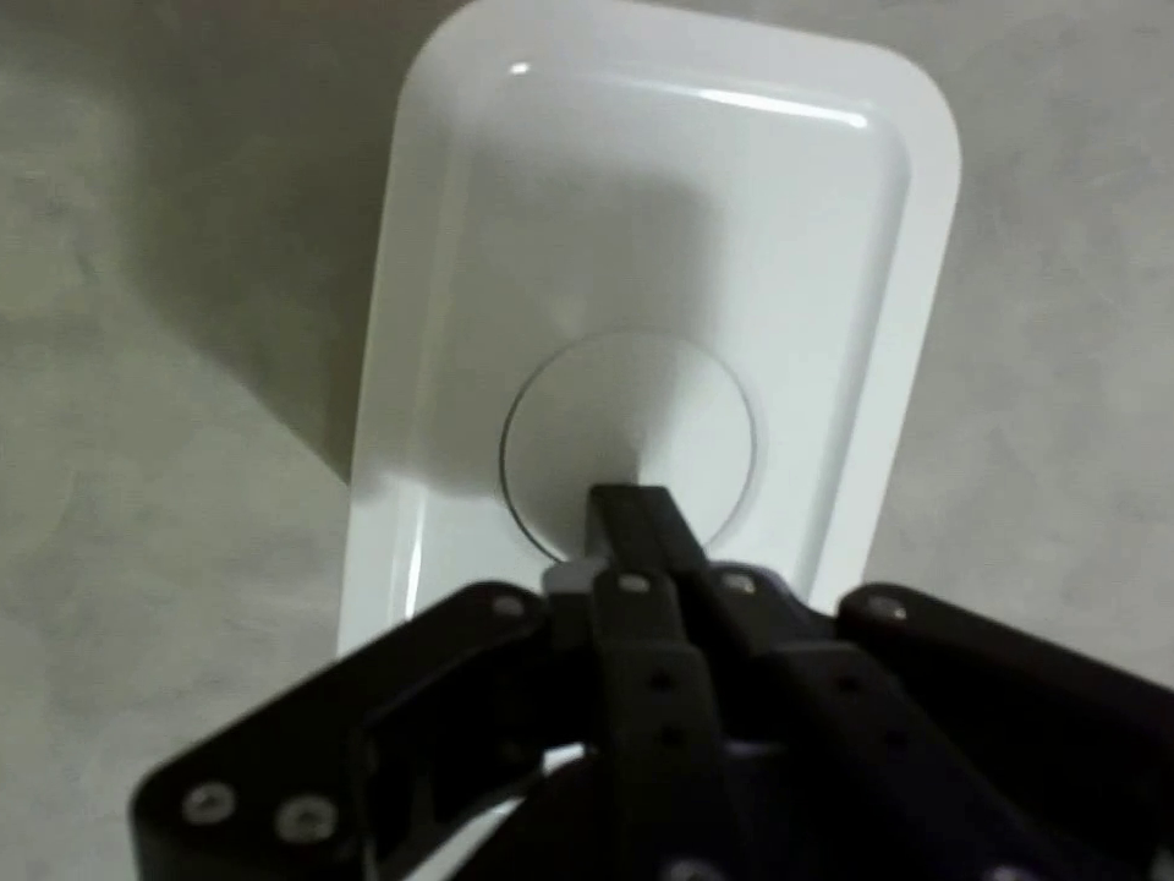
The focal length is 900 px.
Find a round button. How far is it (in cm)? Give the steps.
Location: (630, 414)
Edges: (501, 454), (753, 430)
Span in pixels = √((753 - 501)² + (454 - 430)²) = 253 px
True span ≈ 4.9 cm
Depth = focal length · true span / span in pixels = 900 · 4.9 / 253 = 17.4 cm
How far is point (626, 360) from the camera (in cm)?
16.8
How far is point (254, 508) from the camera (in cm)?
33.5
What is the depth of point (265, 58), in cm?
29.5
